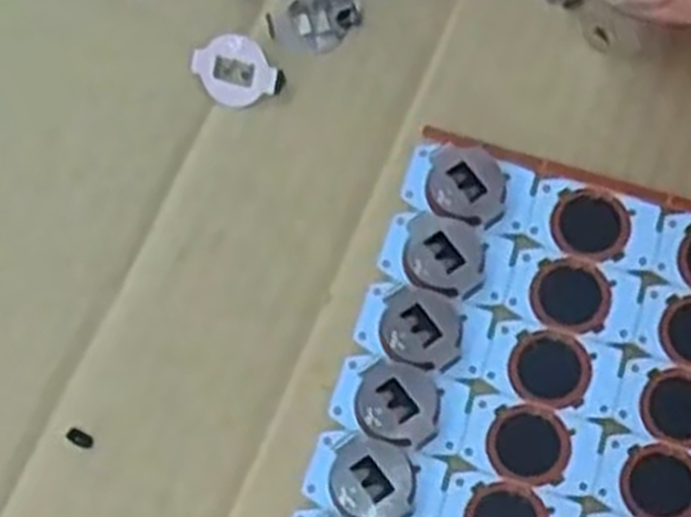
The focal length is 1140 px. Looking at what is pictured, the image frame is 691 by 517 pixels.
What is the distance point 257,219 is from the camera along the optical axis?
26.9cm

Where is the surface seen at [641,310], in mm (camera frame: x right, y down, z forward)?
(67, 12, 253)

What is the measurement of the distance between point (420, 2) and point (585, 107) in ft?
0.159

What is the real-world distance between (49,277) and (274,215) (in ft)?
0.178

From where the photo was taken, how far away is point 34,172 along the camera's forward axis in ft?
0.912

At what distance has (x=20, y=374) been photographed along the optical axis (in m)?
0.257

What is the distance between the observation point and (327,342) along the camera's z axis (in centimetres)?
25.6

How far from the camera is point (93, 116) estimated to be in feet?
0.927

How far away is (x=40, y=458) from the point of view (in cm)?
24.9

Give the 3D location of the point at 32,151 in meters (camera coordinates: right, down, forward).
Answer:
(-0.075, -0.025, 0.280)

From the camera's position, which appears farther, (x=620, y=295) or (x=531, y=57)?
(x=531, y=57)

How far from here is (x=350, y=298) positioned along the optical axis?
25.9 centimetres

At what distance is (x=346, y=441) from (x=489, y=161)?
2.89 inches

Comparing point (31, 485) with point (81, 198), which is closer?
point (31, 485)

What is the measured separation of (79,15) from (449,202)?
10.6 centimetres

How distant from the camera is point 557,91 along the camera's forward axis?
0.279 m

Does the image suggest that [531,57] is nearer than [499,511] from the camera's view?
No

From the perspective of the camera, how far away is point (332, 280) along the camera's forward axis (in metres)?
0.262

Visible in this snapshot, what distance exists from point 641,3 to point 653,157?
0.038 metres

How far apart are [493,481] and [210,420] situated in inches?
2.52

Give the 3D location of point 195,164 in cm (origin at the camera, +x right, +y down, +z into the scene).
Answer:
(-3.6, -2.2, 27.6)
